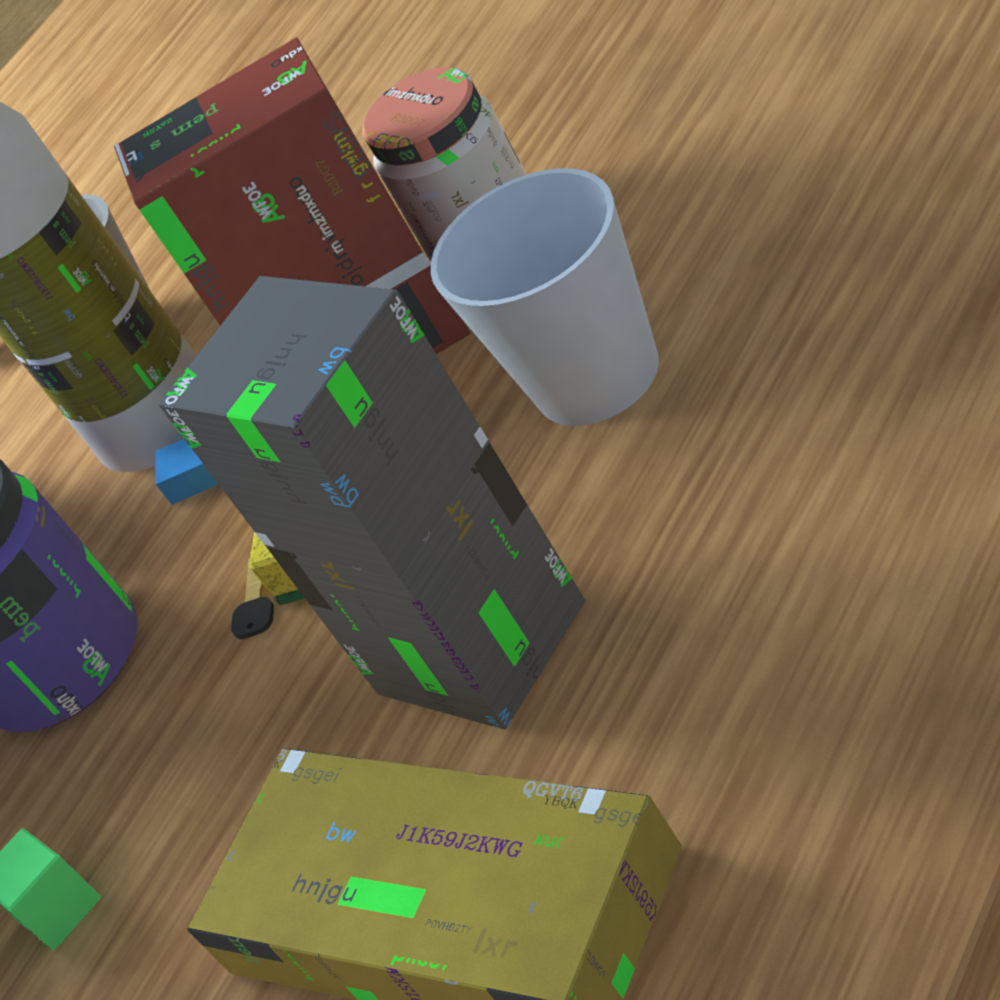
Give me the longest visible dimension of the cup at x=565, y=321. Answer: 11.7 cm
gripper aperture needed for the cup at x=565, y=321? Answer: 7.9 cm
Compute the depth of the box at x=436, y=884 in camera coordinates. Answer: 72.8 cm
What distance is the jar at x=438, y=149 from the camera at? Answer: 97.5 cm
